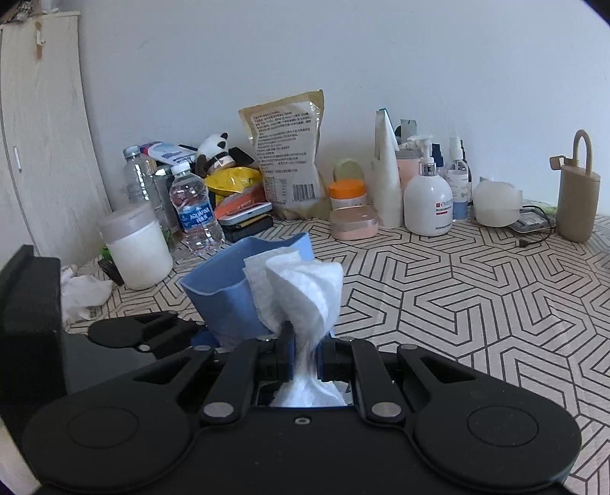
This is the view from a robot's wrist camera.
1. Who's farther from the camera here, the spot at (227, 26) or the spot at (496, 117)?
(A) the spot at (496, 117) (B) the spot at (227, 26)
B
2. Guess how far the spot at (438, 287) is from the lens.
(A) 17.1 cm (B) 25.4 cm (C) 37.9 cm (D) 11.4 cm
B
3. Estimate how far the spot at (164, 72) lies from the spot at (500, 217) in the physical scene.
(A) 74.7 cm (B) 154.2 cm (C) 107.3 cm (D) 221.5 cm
A
